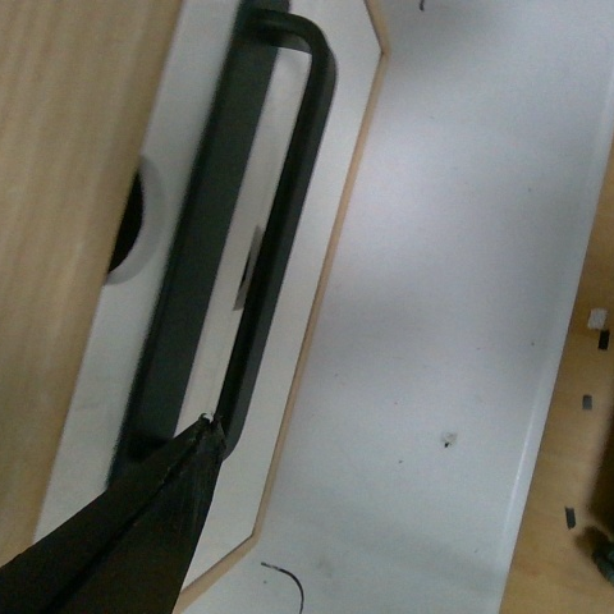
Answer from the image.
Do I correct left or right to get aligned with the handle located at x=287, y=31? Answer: Left.
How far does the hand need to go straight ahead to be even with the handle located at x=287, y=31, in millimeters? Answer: Roughly 127 mm.
